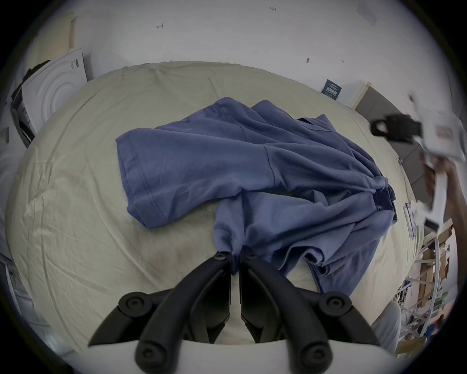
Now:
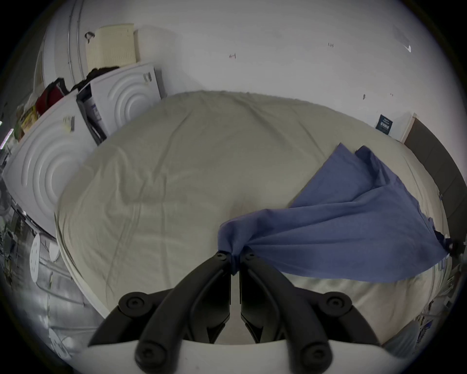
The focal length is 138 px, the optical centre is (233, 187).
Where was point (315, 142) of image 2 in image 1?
[217, 93]
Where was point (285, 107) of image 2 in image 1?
[202, 68]
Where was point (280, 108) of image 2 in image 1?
[194, 69]
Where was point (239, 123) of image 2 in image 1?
[132, 90]
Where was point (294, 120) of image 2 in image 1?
[203, 77]
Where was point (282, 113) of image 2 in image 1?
[192, 72]
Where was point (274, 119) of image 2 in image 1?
[176, 79]
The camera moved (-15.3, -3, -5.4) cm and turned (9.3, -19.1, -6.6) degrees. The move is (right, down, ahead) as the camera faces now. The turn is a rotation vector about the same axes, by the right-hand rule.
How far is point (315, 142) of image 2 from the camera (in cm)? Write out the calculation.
In image 1: (217, 93)
Lens distortion: too large to triangulate
Depth by eye ≈ 32.9 cm
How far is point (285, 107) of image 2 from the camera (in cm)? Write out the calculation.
In image 1: (202, 68)
Lens distortion: too large to triangulate
Depth by eye ≈ 50.6 cm
